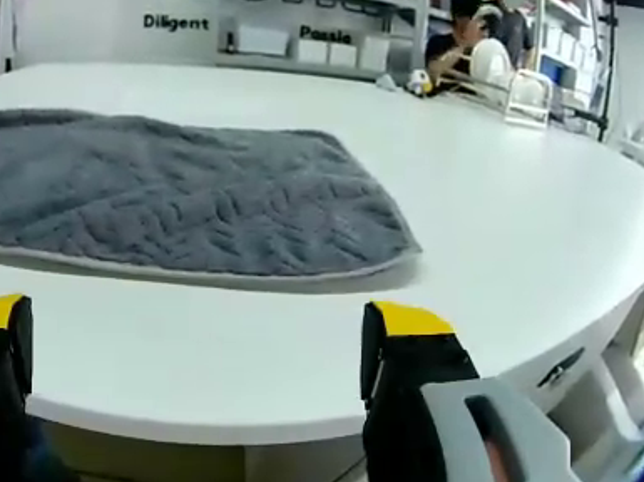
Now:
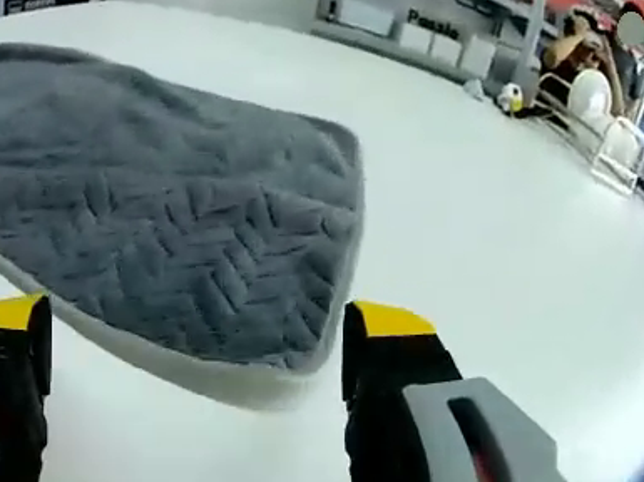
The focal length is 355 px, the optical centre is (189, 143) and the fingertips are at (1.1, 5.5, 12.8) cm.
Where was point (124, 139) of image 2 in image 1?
[188, 170]
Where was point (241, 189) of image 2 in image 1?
[307, 179]
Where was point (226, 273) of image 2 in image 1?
[336, 228]
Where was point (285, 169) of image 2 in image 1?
[309, 166]
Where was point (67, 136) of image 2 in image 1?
[140, 177]
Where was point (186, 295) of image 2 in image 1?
[329, 246]
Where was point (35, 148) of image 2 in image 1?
[125, 190]
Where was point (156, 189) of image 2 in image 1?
[259, 193]
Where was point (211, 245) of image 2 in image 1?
[311, 216]
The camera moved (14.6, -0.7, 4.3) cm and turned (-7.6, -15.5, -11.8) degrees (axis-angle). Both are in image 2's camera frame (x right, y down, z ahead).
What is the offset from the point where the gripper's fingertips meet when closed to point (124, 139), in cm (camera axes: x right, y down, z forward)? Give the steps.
Match in image 1: (188, 170)
Lens distortion: small
Corrected for the turn = (188, 170) rotated by (7.6, 15.5, 11.8) degrees = (285, 132)
Shift in x = 285 - 124 = 161 px
Pixels from centre = 285 - 189 = 96 px
Depth = (focal length × move right - pixels from centre × move ahead) / shift = (355 × 14.6 - 96 × 4.3) / 161 = (5183 - 412.8) / 161 = 4770.2 / 161 = 29.6 cm
Right of the camera = (x - centre x) × depth / focal length = (124 - 189) × 29.6 / 355 = -5.4 cm
Down from the camera = (y - centre y) × depth / focal length = (139 - 143) × 29.6 / 355 = -0.3 cm
Offset = (right, down, depth) - fingertips = (-5.4, -0.3, 29.6) - (1.1, 5.5, 12.8) = (-6.5, -5.8, 16.8) cm
Would the fingertips close on that exact spot? no
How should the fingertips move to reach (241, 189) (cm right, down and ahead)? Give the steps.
Match in image 1: (307, 179)
Lens distortion: small
Corrected for the turn = (307, 179) rotated by (7.6, 15.5, 11.8) degrees = (418, 171)
Shift in x = 418 - 241 = 177 px
Pixels from centre = 418 - 189 = 229 px
Depth = (focal length × move right - pixels from centre × move ahead) / shift = (355 × 14.6 - 229 × 4.3) / 177 = (5183 - 984.7) / 177 = 4198.3 / 177 = 23.7 cm
Right of the camera = (x - centre x) × depth / focal length = (241 - 189) × 23.7 / 355 = 3.5 cm
Down from the camera = (y - centre y) × depth / focal length = (189 - 143) × 23.7 / 355 = 3.1 cm
Offset = (right, down, depth) - fingertips = (3.5, 3.1, 23.7) - (1.1, 5.5, 12.8) = (2.4, -2.4, 10.9) cm
Would the fingertips close on that exact spot? no
